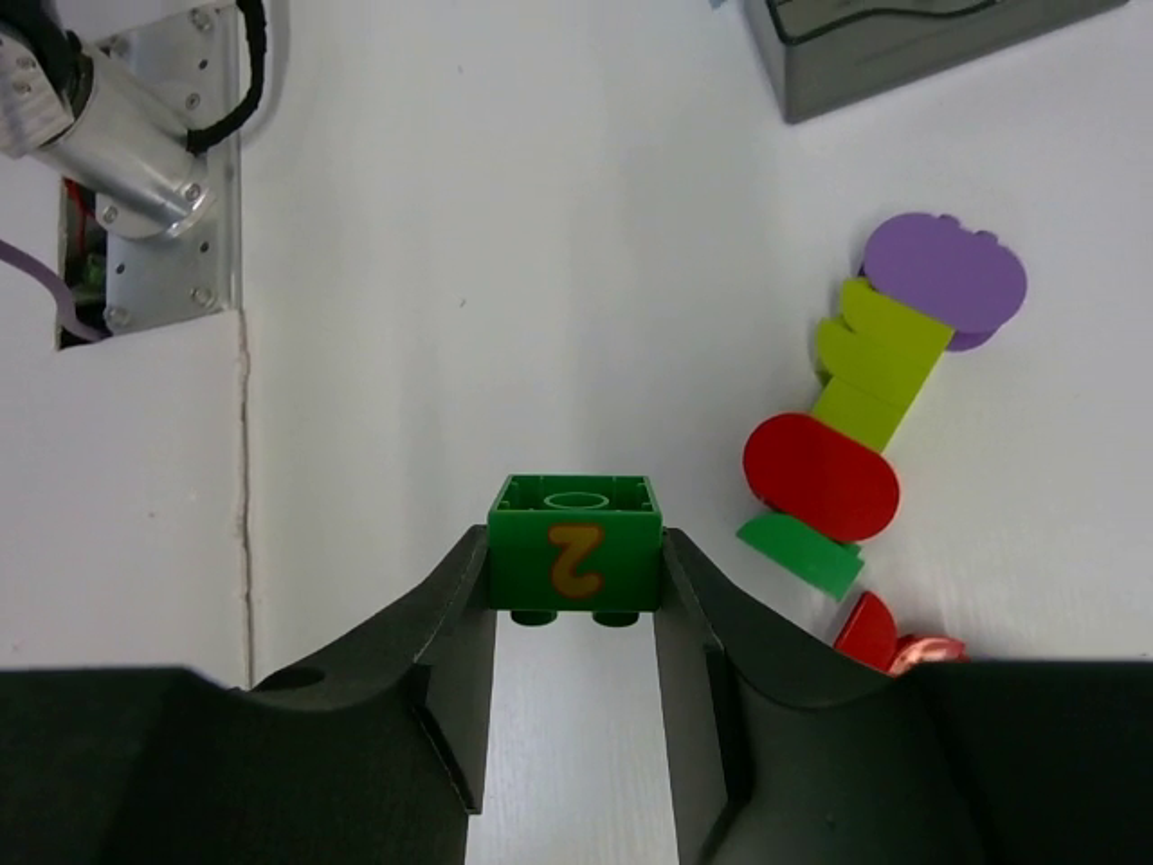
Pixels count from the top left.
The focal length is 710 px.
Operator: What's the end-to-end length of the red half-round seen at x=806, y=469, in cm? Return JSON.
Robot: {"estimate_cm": 6.2}
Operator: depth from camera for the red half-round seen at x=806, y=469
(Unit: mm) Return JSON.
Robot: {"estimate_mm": 283}
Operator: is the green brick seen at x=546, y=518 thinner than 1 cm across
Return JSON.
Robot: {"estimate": false}
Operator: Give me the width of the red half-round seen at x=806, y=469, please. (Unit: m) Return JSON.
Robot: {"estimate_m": 0.038}
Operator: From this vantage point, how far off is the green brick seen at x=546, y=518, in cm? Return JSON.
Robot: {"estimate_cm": 13.0}
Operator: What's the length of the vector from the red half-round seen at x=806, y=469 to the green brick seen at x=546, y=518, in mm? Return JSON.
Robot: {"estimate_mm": 180}
